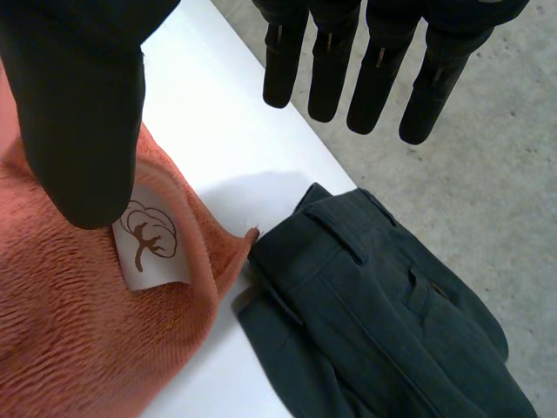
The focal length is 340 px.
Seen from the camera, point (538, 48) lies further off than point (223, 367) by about 28.3 cm.
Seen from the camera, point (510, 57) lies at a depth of 48.0 cm.
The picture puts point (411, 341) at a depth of 19.2 cm.
